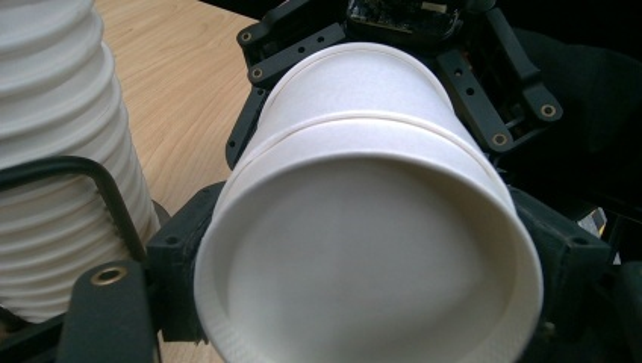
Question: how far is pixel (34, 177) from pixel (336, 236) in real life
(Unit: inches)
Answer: Around 4 in.

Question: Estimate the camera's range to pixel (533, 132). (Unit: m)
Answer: Around 0.13 m.

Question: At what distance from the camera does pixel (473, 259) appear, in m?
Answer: Around 0.07 m.

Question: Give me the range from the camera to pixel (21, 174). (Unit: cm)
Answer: Around 10 cm.

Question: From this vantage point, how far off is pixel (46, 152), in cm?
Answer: Around 11 cm.

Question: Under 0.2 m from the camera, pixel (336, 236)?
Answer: Yes.

